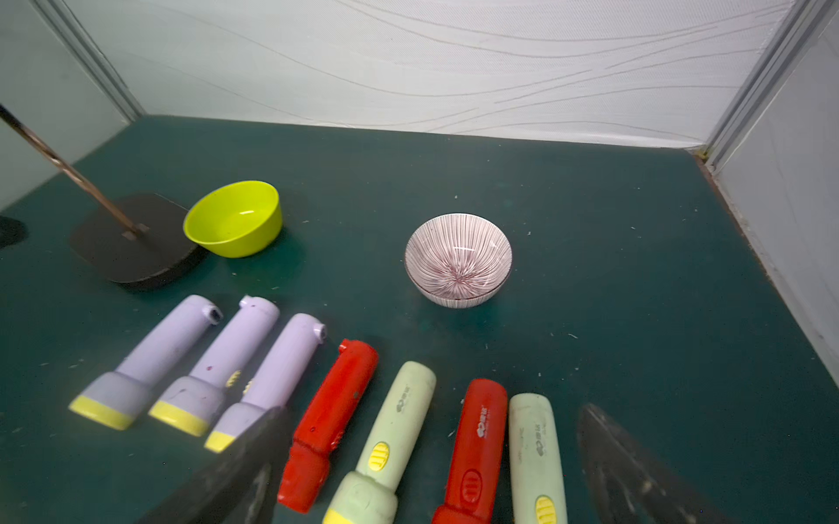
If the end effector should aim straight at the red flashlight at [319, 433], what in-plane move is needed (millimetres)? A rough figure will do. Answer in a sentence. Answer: You point straight at the red flashlight at [319, 433] after moving 90 mm to the left and 136 mm down.
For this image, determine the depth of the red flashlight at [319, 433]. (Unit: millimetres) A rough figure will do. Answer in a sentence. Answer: The red flashlight at [319, 433] appears at a camera distance of 235 mm.
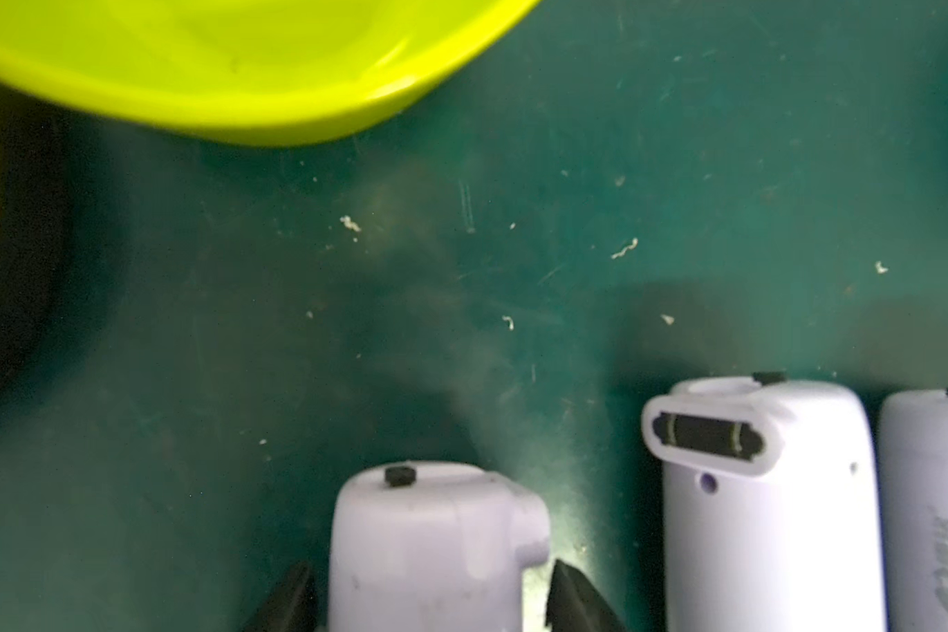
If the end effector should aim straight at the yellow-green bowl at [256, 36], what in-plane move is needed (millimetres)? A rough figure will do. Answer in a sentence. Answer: You point straight at the yellow-green bowl after moving 36 mm to the left and 95 mm up.
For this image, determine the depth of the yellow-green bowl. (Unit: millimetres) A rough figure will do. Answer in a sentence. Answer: The yellow-green bowl appears at a camera distance of 95 mm.
